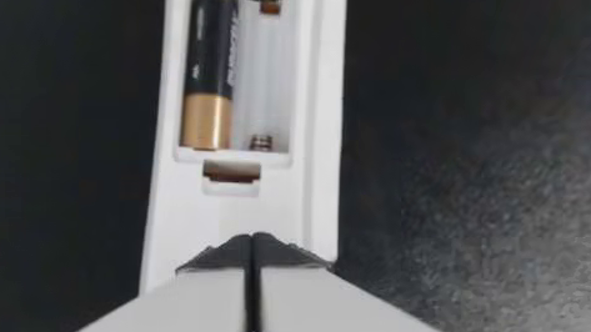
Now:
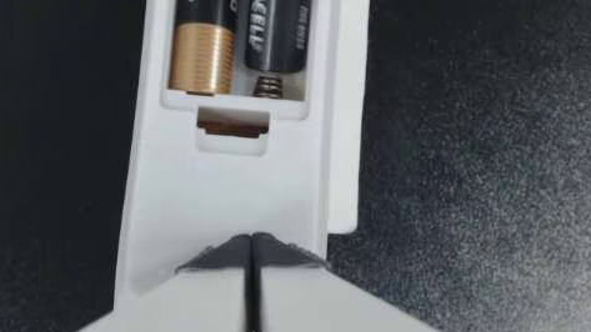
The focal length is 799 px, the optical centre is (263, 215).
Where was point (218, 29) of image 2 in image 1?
[218, 99]
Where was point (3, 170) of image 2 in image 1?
[45, 217]
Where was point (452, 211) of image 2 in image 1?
[417, 243]
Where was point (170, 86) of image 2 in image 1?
[181, 144]
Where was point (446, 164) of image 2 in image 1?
[410, 204]
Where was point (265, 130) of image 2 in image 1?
[258, 177]
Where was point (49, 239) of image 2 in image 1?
[83, 272]
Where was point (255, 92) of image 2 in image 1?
[250, 147]
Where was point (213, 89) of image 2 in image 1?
[215, 145]
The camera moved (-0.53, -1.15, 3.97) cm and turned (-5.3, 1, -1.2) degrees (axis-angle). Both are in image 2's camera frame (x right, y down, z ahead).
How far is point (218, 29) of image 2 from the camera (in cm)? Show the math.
In image 1: (218, 99)
Lens distortion: small
With the camera's turn undone = (218, 99) rotated by (5.3, -1, 1.2) degrees = (206, 21)
Shift in x = 206 - 218 = -12 px
Pixels from centre = 206 - 263 = -57 px
Depth = (focal length * move right - pixels from centre * move ahead) / shift = (799 * (-0.53) - (-57) * 3.97) / (-12) = (-423.47 - (-226.29)) / (-12) = -197.18 / (-12) = 16.4 cm
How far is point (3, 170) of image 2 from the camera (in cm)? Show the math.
In image 1: (45, 217)
Lens distortion: small
With the camera's turn undone = (45, 217) rotated by (5.3, -1, 1.2) degrees = (30, 138)
Shift in y = 138 - 170 = -32 px
Pixels from centre = 138 - 215 = -77 px
Depth = (focal length * move down - pixels from centre * move ahead) / shift = (799 * (-1.15) - (-77) * 3.97) / (-32) = (-918.85 - (-305.69)) / (-32) = -613.16 / (-32) = 19.2 cm
